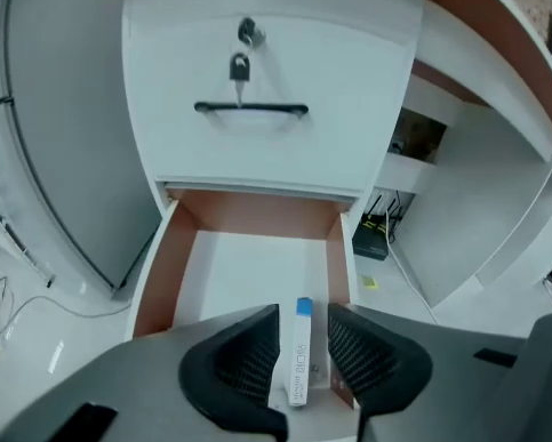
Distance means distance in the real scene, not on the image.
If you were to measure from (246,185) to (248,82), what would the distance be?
0.124 meters

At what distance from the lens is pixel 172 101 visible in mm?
165

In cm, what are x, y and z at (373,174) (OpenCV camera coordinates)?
(12.6, -6.2, 19.8)

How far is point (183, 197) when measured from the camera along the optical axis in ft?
0.924

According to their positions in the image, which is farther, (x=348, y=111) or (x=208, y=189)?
(x=208, y=189)

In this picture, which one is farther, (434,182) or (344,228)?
(434,182)

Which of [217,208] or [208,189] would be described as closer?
[208,189]

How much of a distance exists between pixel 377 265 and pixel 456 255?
344 mm

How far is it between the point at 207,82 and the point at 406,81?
21.3cm

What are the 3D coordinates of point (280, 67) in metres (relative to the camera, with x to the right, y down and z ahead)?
(-0.001, -0.151, 0.137)

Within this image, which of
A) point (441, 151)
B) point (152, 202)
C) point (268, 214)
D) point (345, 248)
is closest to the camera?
point (345, 248)

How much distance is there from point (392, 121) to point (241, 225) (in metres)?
0.302

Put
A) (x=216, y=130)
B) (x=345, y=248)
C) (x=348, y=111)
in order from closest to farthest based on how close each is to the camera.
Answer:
(x=348, y=111)
(x=216, y=130)
(x=345, y=248)

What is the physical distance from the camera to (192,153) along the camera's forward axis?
0.206 m

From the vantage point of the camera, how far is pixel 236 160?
0.679 ft

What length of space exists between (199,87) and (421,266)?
0.893 meters

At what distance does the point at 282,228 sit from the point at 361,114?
0.786 ft

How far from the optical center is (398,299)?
1.804 feet

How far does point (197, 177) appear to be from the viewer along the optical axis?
0.228 meters

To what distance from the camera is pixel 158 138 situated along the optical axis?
19.6 cm

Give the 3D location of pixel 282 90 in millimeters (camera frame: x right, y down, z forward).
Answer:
(3, -133, 151)

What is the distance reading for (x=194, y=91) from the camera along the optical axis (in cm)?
15.8

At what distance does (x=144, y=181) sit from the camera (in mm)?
701
